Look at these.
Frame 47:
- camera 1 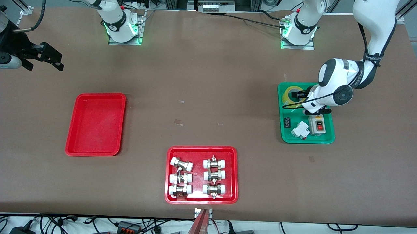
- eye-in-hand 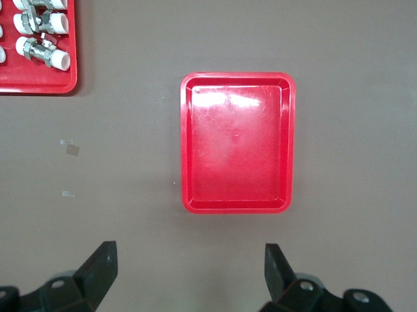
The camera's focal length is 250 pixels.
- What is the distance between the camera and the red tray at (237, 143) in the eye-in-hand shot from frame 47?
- The red tray at (237, 143) in the eye-in-hand shot from frame 47 lies at roughly 61.9 centimeters from the camera.
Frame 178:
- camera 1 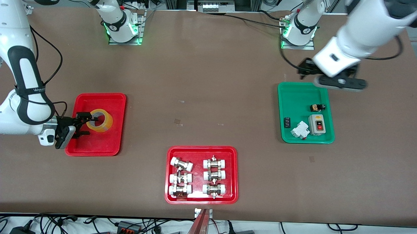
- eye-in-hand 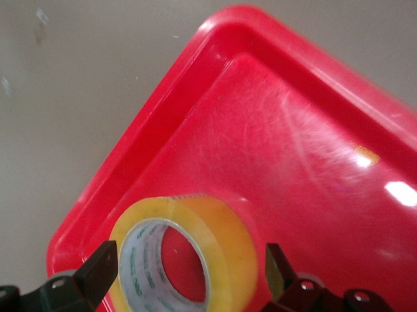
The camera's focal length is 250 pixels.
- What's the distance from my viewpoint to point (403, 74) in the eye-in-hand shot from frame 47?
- Point (403, 74) in the eye-in-hand shot from frame 47 sits 60.3 centimeters from the camera.
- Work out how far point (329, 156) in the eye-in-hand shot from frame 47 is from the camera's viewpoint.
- The distance between the lens and point (329, 156) in the eye-in-hand shot from frame 47 is 62.6 centimeters.
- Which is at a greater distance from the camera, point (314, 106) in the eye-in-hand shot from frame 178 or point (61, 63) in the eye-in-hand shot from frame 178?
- Between point (61, 63) in the eye-in-hand shot from frame 178 and point (314, 106) in the eye-in-hand shot from frame 178, the one that lies farther from the camera is point (61, 63) in the eye-in-hand shot from frame 178.
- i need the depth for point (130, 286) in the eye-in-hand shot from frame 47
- Point (130, 286) in the eye-in-hand shot from frame 47 lies at roughly 66.3 centimeters from the camera.
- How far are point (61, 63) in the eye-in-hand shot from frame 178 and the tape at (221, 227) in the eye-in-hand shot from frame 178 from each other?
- Point (61, 63) in the eye-in-hand shot from frame 178 and the tape at (221, 227) in the eye-in-hand shot from frame 178 are 31.7 centimeters apart.
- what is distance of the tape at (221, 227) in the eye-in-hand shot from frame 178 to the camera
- The z-distance from the camera to the tape at (221, 227) in the eye-in-hand shot from frame 178 is 18.0 centimeters.
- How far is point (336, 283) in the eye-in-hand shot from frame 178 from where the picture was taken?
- The z-distance from the camera to point (336, 283) in the eye-in-hand shot from frame 178 is 17.0 centimeters.
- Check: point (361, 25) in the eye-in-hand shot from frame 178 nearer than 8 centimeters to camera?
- no
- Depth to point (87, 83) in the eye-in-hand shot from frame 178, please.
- Measured from the camera, point (87, 83) in the eye-in-hand shot from frame 178 is 31.0 centimeters away.
